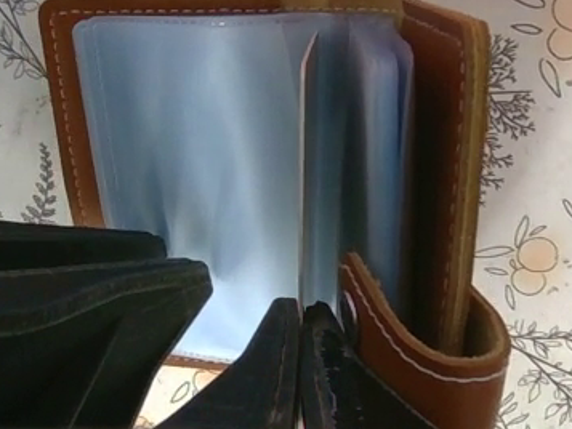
Q: What is the distance between the camera and the spot at pixel <125, 400>?
A: Roughly 15.7 centimeters
Q: What is the distance between the camera and the spot at pixel <132, 357>?
A: Roughly 15.6 centimeters
Q: What is the distance between the camera and the spot at pixel <213, 408>?
A: Roughly 8.7 centimeters
Q: What is the distance between the camera and the spot at pixel <145, 23>?
A: Roughly 16.4 centimeters
